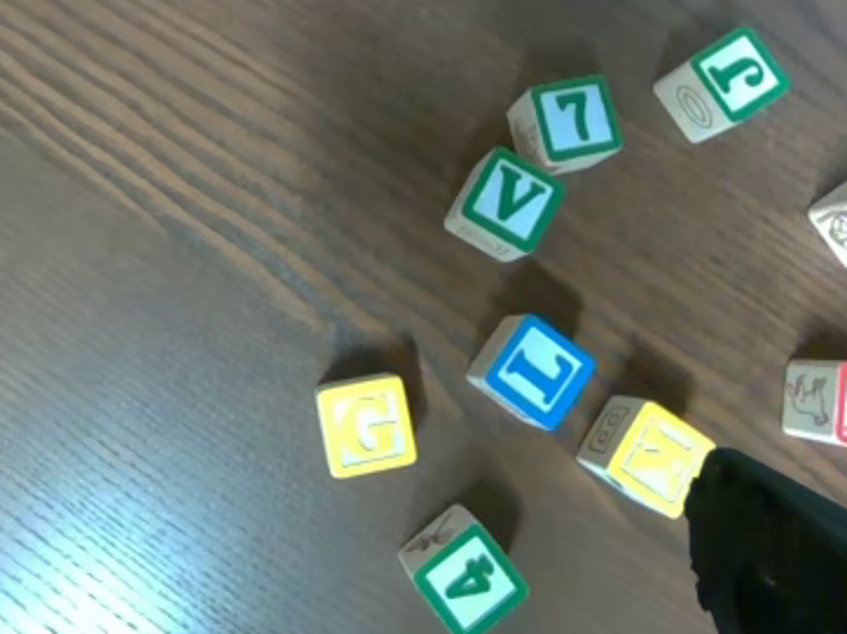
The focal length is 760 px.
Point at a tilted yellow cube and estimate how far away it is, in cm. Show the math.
Position in the image: (649, 455)
Edges: (622, 491), (672, 412)
Size in the image = √((672 - 622)² + (491 - 412)²) = 93 px
Real size ≈ 3.3 cm
Distance = focal length × real size / size in the image = 760 × 3.3 / 93 = 27.0 cm
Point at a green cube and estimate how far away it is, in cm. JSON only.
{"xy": [464, 572], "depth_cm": 25.6}
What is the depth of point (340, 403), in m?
0.263
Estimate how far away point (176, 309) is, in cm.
29.5
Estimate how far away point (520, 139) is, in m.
0.301
